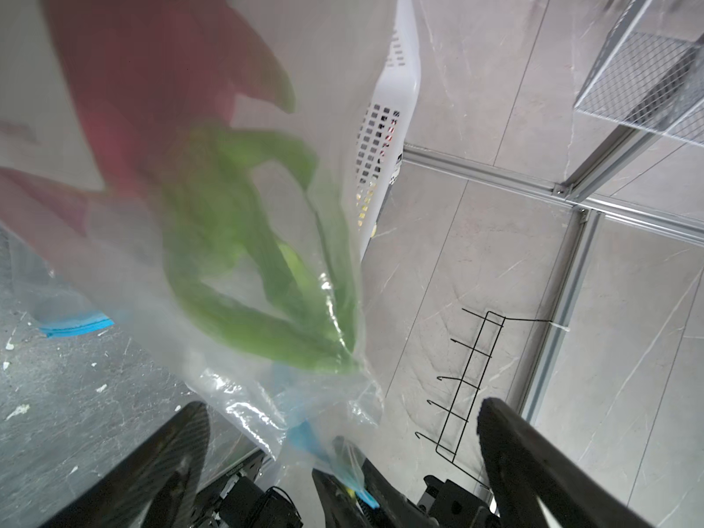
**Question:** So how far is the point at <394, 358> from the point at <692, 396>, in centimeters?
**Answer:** 60.3

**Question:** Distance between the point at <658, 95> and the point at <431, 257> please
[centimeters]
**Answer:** 54.0

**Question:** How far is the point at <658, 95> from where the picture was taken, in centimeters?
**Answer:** 32.1

